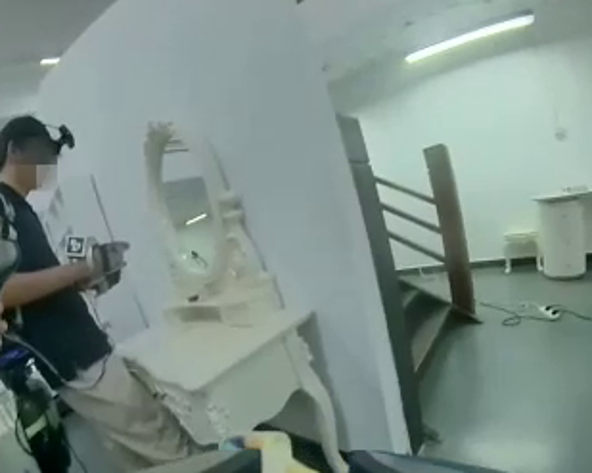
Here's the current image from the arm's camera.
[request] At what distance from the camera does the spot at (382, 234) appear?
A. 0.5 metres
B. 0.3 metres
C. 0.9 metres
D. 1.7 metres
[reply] C
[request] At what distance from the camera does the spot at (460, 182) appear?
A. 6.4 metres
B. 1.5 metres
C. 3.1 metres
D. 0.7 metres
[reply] C
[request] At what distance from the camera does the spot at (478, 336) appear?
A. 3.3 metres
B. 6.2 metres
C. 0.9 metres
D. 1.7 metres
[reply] D
